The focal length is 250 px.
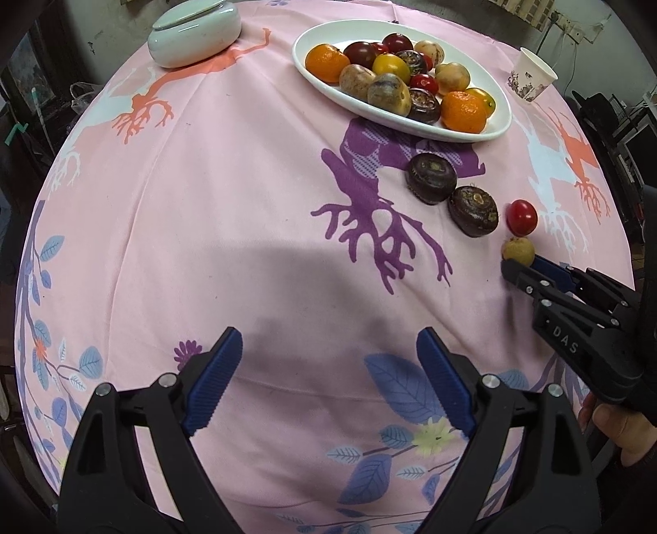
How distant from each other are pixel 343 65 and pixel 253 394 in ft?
0.912

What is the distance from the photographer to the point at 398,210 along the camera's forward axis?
7.04 inches

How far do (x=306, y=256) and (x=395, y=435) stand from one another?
0.454 ft

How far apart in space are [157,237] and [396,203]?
0.601 ft

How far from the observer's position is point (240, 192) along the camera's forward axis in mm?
175

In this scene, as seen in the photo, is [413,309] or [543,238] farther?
[543,238]

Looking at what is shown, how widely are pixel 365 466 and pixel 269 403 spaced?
80 mm

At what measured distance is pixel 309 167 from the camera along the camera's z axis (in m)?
0.180

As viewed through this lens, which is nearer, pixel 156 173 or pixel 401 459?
pixel 401 459

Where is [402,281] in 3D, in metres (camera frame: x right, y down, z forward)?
(0.050, 0.014, 0.165)

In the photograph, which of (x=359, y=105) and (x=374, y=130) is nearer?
(x=359, y=105)

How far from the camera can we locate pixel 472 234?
0.567ft

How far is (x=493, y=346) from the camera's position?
6.12 inches

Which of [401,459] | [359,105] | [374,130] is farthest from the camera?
[374,130]

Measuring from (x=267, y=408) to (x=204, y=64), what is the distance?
0.383 meters

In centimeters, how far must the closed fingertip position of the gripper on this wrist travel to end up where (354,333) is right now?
3.1

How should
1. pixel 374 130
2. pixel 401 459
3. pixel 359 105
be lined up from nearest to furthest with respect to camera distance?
1. pixel 401 459
2. pixel 359 105
3. pixel 374 130

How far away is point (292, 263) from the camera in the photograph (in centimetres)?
16.4

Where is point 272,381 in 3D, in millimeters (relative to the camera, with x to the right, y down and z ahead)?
(-35, 76, 143)

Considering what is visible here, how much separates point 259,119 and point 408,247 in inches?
6.52

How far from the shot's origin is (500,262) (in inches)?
6.93

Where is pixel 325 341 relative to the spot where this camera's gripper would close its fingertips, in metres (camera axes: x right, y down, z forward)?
(-0.001, 0.015, 0.022)

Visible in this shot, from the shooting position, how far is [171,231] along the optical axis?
16.3cm

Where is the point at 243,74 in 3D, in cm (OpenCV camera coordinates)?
(-9.2, -20.3, 20.8)

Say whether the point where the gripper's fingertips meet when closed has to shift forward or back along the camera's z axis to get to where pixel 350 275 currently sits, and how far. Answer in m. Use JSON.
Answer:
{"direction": "forward", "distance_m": 0.034}

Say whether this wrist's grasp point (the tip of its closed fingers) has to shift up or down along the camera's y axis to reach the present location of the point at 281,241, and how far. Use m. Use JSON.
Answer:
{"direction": "up", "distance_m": 0.048}

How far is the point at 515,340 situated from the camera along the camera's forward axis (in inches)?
6.21
